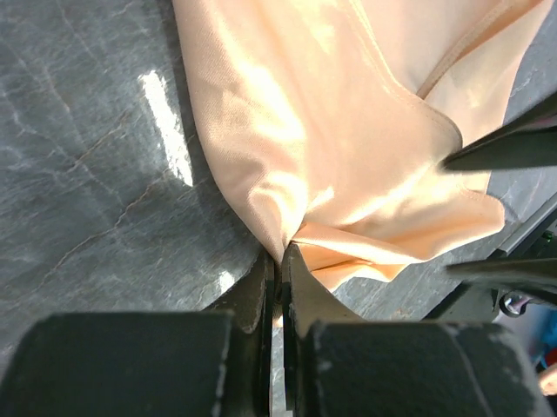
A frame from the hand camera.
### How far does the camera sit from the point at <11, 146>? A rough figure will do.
Close to 4 inches.

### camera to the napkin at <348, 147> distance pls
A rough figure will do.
7 inches, roughly.

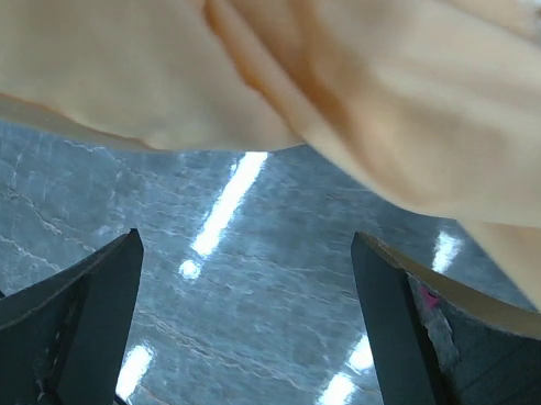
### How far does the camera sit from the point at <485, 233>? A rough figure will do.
Close to 8 inches.

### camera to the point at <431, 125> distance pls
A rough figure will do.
8 inches, roughly.

